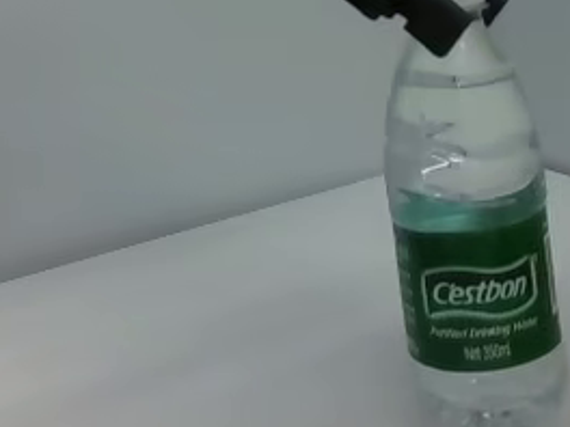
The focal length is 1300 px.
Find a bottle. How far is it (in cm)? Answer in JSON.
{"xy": [465, 169], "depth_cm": 48.0}
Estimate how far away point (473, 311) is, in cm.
48.7
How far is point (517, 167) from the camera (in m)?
0.48
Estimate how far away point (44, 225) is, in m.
0.88
